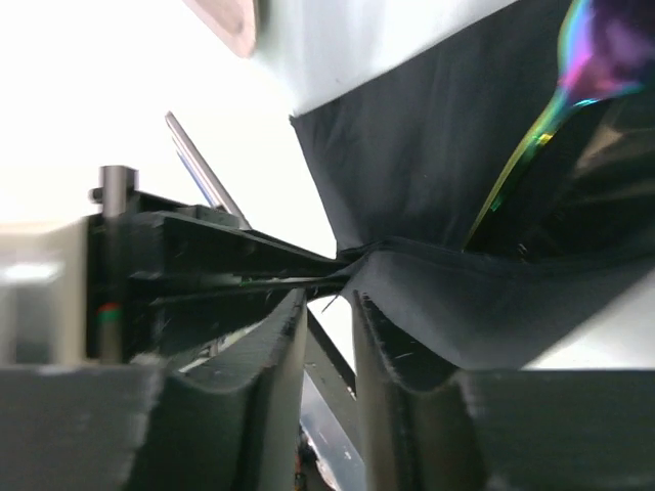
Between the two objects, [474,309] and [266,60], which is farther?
[266,60]

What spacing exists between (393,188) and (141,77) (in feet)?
1.81

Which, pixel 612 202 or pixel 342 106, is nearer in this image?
pixel 612 202

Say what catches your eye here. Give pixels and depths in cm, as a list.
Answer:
- iridescent utensil (532, 138): 10.6 cm

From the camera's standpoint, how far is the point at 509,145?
114mm

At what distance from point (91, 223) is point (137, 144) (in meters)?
0.58

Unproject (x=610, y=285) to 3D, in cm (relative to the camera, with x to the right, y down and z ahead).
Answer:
(7.1, 1.0, 10.1)

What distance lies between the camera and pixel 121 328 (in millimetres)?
134

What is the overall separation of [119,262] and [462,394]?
131mm

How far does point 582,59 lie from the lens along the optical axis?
8.7 cm

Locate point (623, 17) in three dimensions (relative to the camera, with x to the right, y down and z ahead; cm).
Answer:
(5.7, -4.5, 7.8)

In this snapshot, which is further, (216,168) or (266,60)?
(216,168)

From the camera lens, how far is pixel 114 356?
13.3 centimetres

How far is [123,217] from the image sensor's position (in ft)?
0.45

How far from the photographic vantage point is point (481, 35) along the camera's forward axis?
0.11m

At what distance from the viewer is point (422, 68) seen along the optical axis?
0.13 meters

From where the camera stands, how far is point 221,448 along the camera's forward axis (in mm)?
47

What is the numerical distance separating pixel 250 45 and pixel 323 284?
0.14 meters
